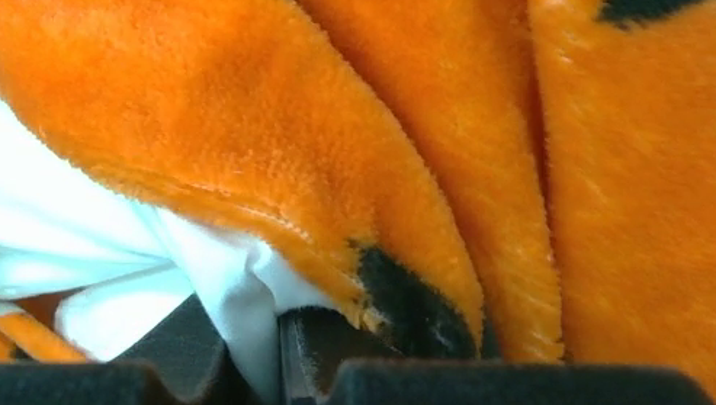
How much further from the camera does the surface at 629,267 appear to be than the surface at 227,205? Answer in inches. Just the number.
0.8
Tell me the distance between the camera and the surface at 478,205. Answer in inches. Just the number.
4.0
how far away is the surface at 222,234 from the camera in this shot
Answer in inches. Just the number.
3.4
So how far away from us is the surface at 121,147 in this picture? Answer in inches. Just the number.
3.4
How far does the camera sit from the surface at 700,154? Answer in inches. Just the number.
3.9
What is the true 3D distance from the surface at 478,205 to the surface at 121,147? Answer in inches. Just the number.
2.2
